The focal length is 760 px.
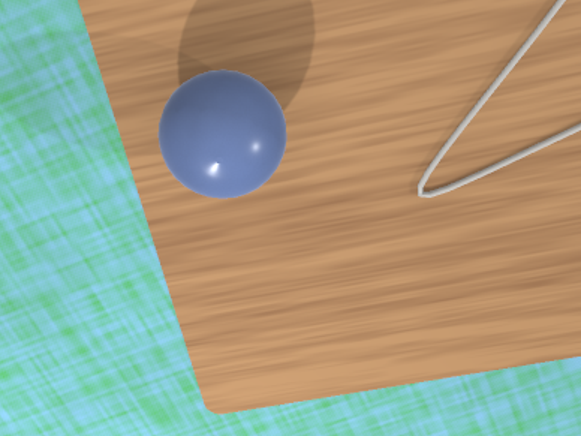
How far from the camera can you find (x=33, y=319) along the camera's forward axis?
1.589 ft

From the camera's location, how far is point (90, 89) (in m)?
0.414

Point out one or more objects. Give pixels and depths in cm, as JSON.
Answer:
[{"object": "ball", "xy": [222, 134], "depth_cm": 36.0}]

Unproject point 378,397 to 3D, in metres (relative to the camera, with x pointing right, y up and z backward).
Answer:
(0.059, -0.122, -0.522)

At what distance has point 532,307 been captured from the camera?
1.608 feet

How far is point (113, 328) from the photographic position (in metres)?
0.489

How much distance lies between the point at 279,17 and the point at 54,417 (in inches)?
12.42

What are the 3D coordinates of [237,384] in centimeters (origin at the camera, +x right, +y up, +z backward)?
(-3.6, -11.2, -51.2)

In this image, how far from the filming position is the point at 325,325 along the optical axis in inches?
19.37

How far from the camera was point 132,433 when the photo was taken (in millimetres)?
531

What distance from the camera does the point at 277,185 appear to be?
0.444 meters

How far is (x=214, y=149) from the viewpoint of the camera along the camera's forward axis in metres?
0.361
